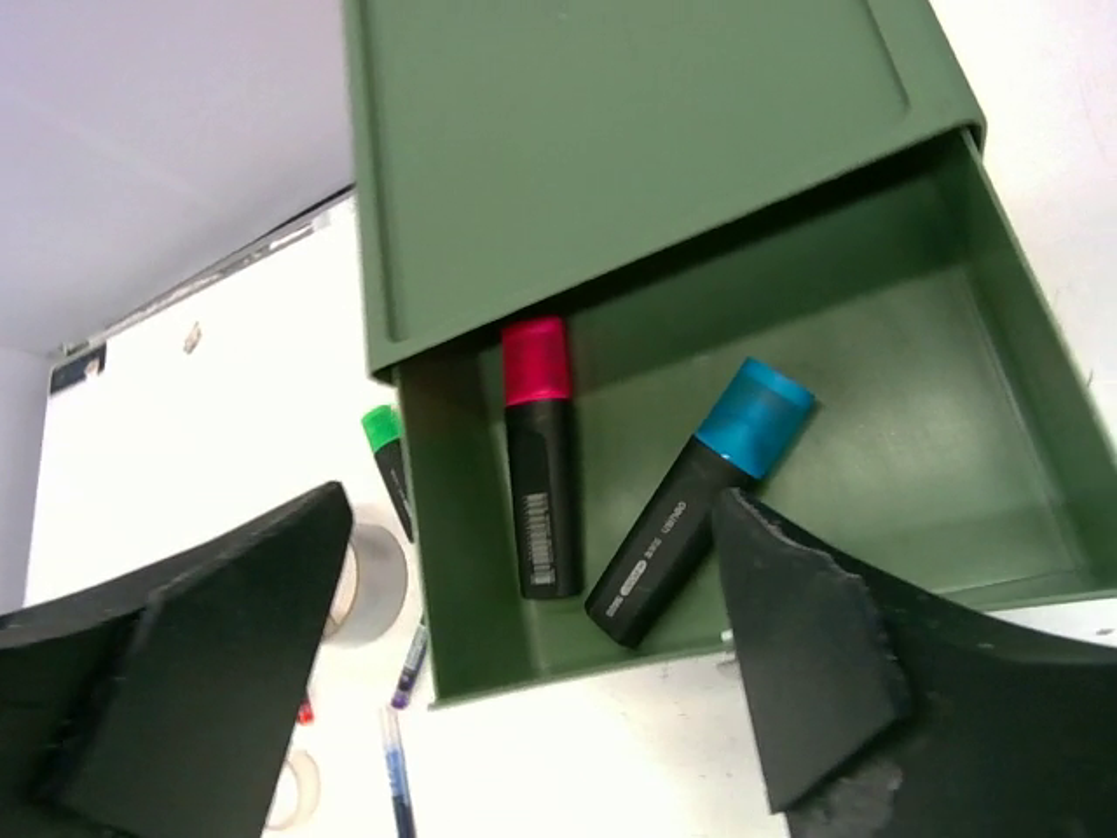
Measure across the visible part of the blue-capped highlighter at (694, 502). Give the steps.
Physical span: about 10.3 cm
Endpoints: (603, 629), (785, 378)
Span in the image = sqrt((785 - 603)^2 + (629 - 378)^2) = 310 px
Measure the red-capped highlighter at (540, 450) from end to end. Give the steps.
Physical span: about 10.3 cm
Endpoints: (534, 321), (548, 598)
Span in the image = sqrt((548 - 534)^2 + (598 - 321)^2) = 277 px
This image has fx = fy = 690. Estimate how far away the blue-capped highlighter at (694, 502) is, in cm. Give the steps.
Depth = focal length * physical span / span in the image = 690 * 10.3 / 310 = 22.9 cm
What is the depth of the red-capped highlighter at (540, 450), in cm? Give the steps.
Depth = focal length * physical span / span in the image = 690 * 10.3 / 277 = 25.7 cm
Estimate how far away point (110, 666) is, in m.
0.071
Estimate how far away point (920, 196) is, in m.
0.219
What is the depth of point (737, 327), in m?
0.241
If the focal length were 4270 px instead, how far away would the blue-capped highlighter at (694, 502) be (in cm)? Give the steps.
Depth = focal length * physical span / span in the image = 4270 * 10.3 / 310 = 141.9 cm
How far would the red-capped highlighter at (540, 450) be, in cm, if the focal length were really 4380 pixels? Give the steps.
Depth = focal length * physical span / span in the image = 4380 * 10.3 / 277 = 162.9 cm
